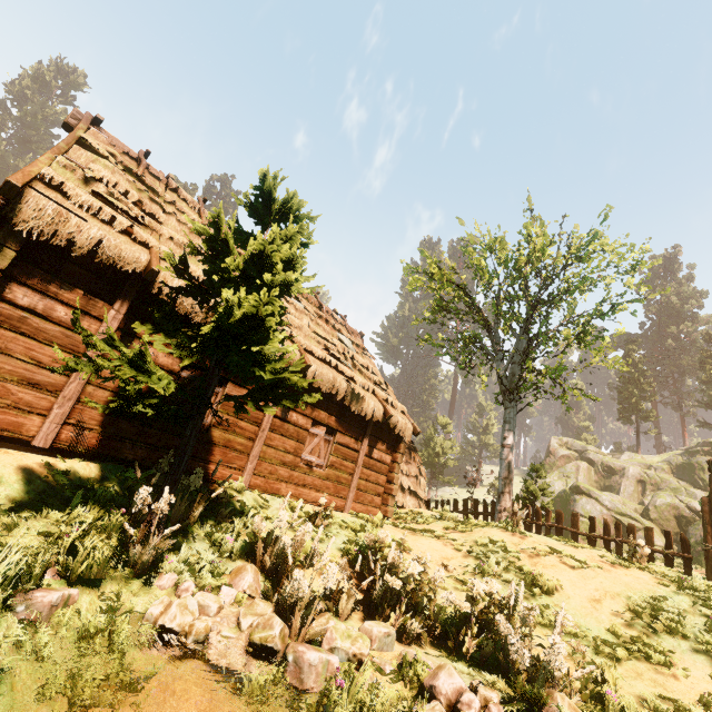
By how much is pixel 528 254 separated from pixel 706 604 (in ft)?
48.8

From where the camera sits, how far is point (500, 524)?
11203 mm

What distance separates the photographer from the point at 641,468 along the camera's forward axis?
38094 mm

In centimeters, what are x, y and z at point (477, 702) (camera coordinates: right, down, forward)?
(114, 325, 334)

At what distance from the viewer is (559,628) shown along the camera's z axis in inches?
152

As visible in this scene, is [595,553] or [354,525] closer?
[354,525]

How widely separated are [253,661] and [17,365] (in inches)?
220

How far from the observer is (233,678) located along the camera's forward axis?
354 cm

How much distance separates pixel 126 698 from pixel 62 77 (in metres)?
117

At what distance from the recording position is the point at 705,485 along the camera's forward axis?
33688mm

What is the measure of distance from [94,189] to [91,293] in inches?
79.2

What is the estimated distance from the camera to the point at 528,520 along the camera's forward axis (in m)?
15.1

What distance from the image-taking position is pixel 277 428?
932 cm

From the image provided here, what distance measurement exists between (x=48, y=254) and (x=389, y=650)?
7958 millimetres

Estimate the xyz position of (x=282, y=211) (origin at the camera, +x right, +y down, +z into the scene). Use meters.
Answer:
(-1.35, -2.62, 6.48)

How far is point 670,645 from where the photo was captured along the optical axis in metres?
6.27

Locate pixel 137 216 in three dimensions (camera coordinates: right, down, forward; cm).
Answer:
(-477, -304, 776)

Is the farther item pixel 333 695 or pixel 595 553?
pixel 595 553

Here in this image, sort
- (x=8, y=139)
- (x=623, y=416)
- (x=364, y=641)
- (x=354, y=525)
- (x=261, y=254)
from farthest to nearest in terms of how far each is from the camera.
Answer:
(x=8, y=139), (x=623, y=416), (x=354, y=525), (x=261, y=254), (x=364, y=641)

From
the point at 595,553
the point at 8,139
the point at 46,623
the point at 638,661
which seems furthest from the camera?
the point at 8,139

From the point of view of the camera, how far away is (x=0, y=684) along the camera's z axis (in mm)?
2574

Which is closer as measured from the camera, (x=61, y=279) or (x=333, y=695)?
(x=333, y=695)

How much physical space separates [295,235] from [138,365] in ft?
9.64
